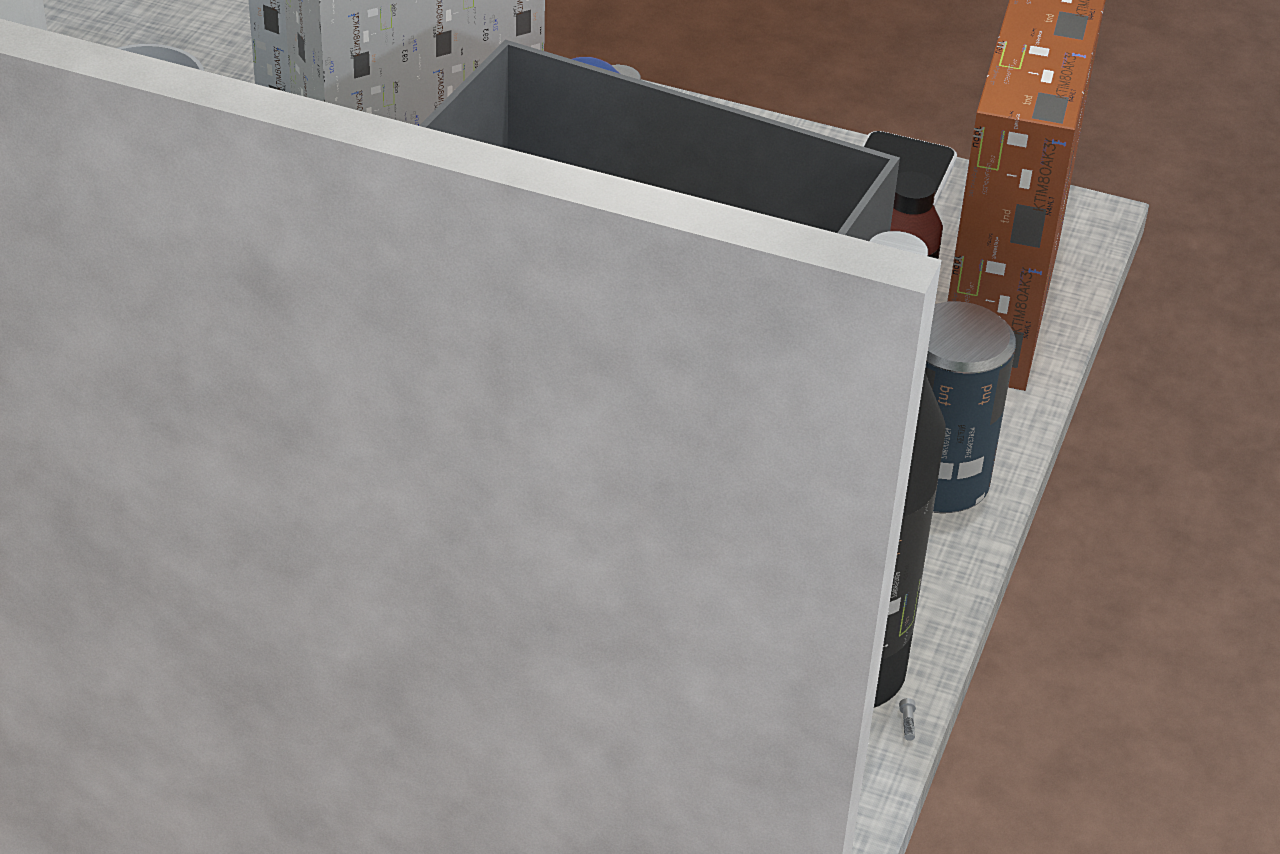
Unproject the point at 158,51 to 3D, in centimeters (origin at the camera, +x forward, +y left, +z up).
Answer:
(174.0, 34.4, 26.8)

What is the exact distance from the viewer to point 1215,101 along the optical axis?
3.217 metres

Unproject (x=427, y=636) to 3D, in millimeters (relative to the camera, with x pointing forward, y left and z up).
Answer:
(1011, 88, -87)

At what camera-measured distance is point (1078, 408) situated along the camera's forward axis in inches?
107.70

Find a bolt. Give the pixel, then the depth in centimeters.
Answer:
(908, 718), 137.4 centimeters

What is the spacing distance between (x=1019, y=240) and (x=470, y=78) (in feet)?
1.177

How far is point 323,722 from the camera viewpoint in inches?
42.28

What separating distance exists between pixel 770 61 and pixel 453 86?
65.29 inches

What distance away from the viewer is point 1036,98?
1.491 metres

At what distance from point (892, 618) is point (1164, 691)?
1.149 m

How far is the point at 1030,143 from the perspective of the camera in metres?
1.482

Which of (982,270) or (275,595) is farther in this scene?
(982,270)

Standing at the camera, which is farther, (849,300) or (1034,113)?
(1034,113)

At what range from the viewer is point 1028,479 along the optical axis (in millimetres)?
1540

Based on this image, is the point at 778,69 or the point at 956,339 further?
the point at 778,69

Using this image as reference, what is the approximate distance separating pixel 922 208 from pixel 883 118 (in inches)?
62.71

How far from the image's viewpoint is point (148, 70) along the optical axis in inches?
34.99

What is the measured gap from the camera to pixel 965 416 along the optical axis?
145.6cm
